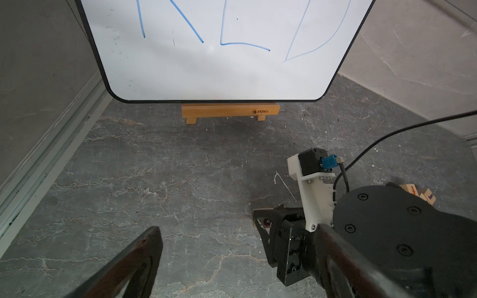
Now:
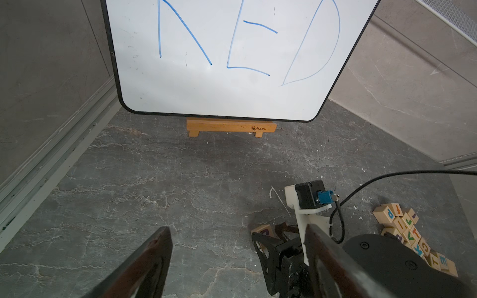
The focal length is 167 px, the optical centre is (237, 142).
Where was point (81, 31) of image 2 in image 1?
[60, 14]
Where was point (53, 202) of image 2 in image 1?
[53, 197]
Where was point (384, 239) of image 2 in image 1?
moved
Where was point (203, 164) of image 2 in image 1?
[203, 152]
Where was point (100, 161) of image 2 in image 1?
[97, 154]
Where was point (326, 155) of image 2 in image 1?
[336, 136]
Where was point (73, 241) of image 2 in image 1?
[76, 234]
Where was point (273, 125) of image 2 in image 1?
[277, 107]
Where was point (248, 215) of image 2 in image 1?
[252, 202]
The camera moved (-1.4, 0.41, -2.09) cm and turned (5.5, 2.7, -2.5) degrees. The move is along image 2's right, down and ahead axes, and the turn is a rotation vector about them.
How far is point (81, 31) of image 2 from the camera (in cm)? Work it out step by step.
In image 1: (60, 14)
Lens distortion: small, but non-square pixels can throw off triangulation
Depth ≈ 28.8 cm
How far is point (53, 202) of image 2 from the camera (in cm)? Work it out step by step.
In image 1: (53, 197)
Lens distortion: small
Corrected for the turn = (53, 197) rotated by (-5.5, -2.7, 2.5) degrees = (24, 210)
Shift in x = 24 - 53 = -29 px
Pixels from centre = 24 - 237 = -213 px
Depth = (focal length * move right - pixels from centre * move ahead) / shift = (167 * (-1.4) - (-213) * (-2.09)) / (-29) = (-233.8 - 445.17) / (-29) = -678.97 / (-29) = 23.4 cm
